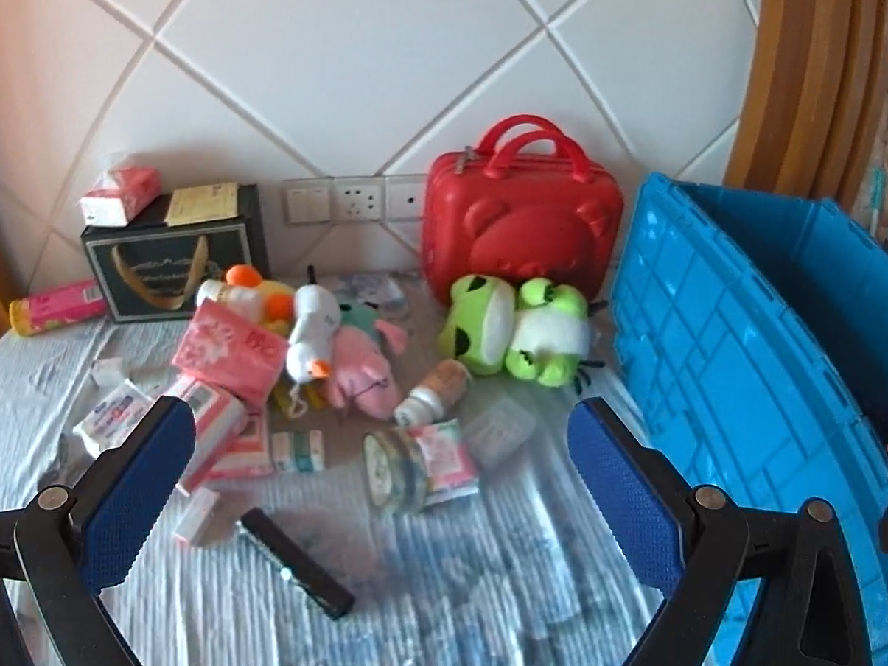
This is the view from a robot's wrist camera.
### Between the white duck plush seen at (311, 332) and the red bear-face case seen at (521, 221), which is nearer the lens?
the white duck plush

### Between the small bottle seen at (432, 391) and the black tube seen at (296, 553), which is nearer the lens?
the black tube

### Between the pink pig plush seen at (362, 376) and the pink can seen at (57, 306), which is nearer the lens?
the pink pig plush

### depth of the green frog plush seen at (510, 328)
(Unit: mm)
about 592 mm

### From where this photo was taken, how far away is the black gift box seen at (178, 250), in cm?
about 63 cm

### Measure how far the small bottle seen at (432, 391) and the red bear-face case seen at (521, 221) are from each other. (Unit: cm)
about 26 cm

